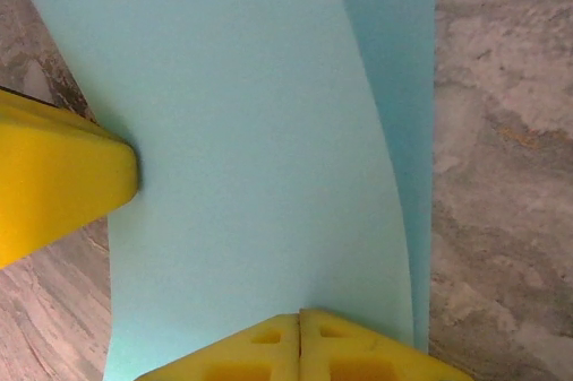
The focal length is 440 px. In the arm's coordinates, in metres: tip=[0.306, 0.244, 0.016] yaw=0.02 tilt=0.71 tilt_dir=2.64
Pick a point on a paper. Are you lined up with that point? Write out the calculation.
Paper: at (195, 14)
Going straight down, the gripper lands at: (307, 330)
Offset right in the image ~ -0.027 m
Offset up in the image ~ 0.070 m
Image right, in the arm's axes = (cos(yaw), sin(yaw)) = (cos(0.02), sin(0.02)) = (1.000, 0.020)
Image up, in the arm's axes = (-sin(yaw), cos(yaw)) = (-0.020, 1.000)
Move = offset right * image right + offset up * image up = -0.027 * (1.000, 0.020) + 0.070 * (-0.020, 1.000) = (-0.028, 0.069) m
Goal = tip + move = (0.306, 0.244) + (-0.028, 0.069) = (0.278, 0.313) m
Distance to move = sqrt((-0.028)**2 + 0.069**2) = 0.074 m
Lined up (within 0.02 m)? 0.074 >= 0.02, so no
